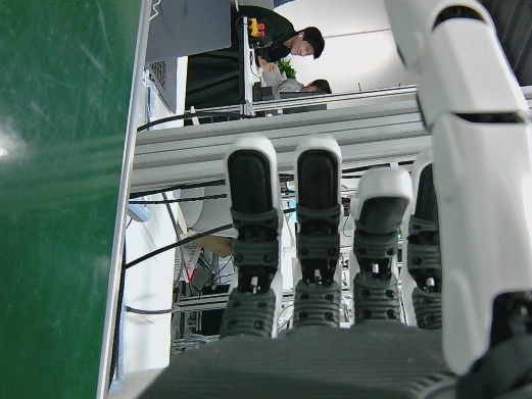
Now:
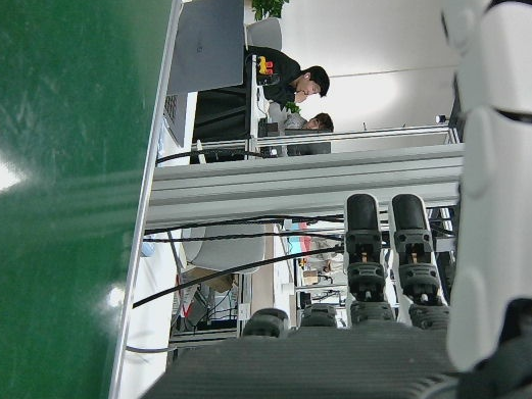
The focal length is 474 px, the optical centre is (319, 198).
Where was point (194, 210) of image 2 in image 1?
[186, 174]
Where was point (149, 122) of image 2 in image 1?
[134, 88]
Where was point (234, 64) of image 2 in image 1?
[222, 27]
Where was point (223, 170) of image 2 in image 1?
[214, 131]
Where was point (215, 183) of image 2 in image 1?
[206, 143]
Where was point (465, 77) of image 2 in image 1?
moved
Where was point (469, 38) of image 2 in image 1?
moved
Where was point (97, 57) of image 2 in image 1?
[77, 25]
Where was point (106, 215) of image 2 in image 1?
[97, 179]
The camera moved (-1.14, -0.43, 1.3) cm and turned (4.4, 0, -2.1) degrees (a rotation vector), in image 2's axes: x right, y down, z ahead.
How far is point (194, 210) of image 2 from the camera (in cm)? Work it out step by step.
In image 1: (186, 174)
Lens distortion: small
Without the rotation = (186, 174) rotated by (-4.4, 0, 2.1) degrees = (186, 206)
Shift in x = 186 - 194 = -8 px, too small to triangulate
Estimated depth ≈ 49.2 cm
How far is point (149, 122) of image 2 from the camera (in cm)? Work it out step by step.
In image 1: (134, 88)
Lens distortion: small
Without the rotation = (134, 88) rotated by (-4.4, 0, 2.1) degrees = (140, 119)
Shift in x = 140 - 149 = -9 px, too small to triangulate
Estimated depth ≈ 35.3 cm
